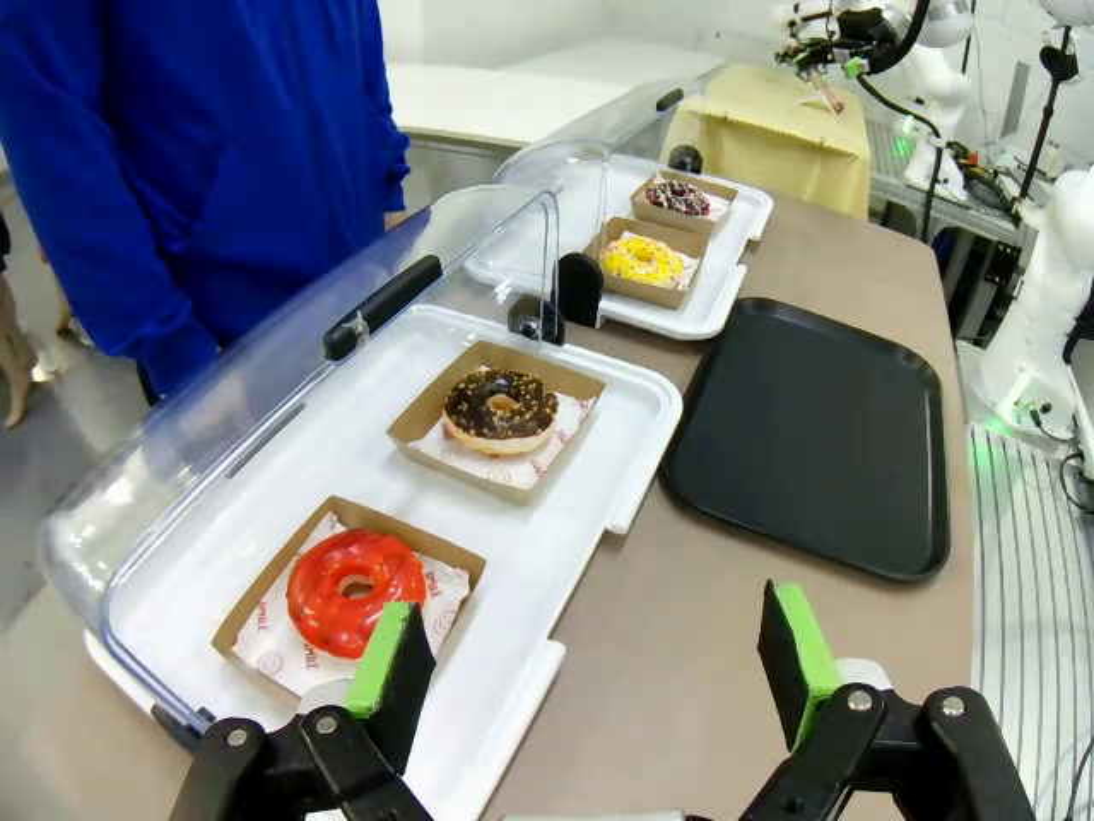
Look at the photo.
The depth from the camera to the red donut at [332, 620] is 35 cm.
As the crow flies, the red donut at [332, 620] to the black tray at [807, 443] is 42 cm.
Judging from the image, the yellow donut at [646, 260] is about 10 cm long.
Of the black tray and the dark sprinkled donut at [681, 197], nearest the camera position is the black tray.
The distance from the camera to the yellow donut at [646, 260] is 68 cm.
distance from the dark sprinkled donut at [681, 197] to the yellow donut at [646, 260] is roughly 20 cm
